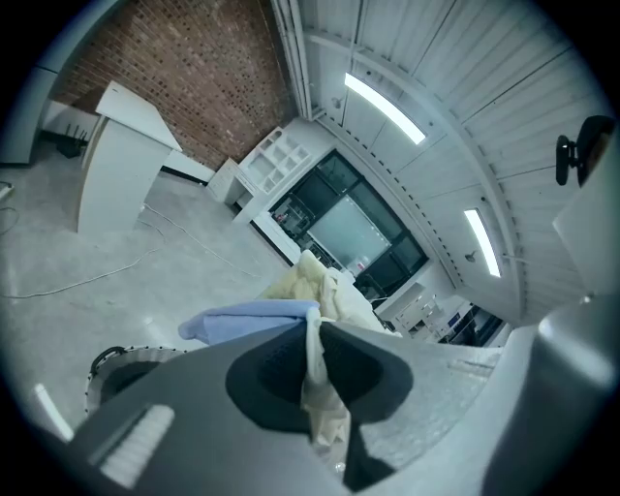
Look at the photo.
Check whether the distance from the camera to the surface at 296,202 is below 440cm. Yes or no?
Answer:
yes
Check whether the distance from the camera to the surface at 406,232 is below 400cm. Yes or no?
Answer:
yes
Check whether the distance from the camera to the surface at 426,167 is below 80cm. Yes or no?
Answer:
no
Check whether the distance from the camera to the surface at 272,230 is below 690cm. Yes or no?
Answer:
yes
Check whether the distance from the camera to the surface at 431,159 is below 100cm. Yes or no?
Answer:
no
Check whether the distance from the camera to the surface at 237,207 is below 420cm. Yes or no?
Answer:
yes
